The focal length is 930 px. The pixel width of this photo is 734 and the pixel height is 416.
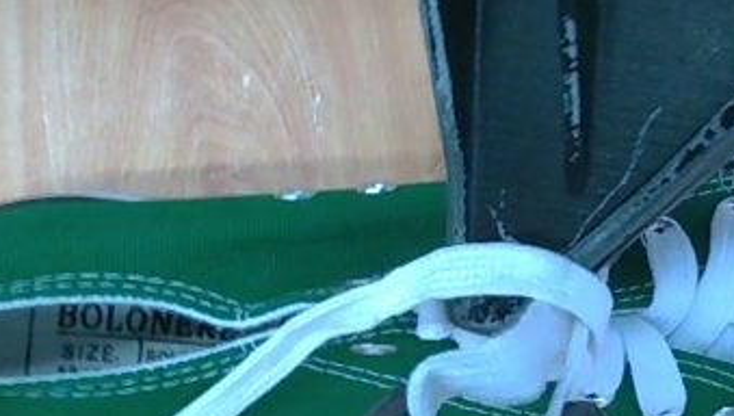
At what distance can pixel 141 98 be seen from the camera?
25.1 centimetres

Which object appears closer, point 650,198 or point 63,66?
point 650,198

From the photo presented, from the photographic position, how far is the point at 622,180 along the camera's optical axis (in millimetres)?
141

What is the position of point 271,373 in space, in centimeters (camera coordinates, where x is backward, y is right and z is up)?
(-17.4, -1.7, -3.1)

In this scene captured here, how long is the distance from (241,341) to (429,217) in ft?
0.152

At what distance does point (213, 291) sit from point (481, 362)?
0.190 feet

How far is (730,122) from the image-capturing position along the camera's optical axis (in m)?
0.124

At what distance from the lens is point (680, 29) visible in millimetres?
129

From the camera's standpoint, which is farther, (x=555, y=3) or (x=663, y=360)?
(x=663, y=360)

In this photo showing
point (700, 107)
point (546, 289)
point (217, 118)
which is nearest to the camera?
point (700, 107)

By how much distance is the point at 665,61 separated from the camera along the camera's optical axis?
0.432 ft

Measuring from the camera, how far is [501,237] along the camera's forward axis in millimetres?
157

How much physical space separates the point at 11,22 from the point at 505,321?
6.16 inches

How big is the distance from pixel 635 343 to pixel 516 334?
4.3 centimetres

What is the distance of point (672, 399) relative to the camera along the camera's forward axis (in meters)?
0.195

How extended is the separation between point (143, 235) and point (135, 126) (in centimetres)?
6.1

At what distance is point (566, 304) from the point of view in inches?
5.99

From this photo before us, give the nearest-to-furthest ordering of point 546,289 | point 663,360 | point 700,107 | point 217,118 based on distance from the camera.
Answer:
point 700,107 < point 546,289 < point 663,360 < point 217,118

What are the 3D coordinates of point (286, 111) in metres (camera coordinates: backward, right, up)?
(-0.250, -0.019, 0.024)

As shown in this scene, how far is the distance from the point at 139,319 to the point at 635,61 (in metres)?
0.112

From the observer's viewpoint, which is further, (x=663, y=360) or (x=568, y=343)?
(x=663, y=360)

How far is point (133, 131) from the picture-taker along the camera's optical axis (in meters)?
0.250

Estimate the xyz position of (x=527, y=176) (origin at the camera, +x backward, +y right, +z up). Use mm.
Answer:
(-152, 27, 5)
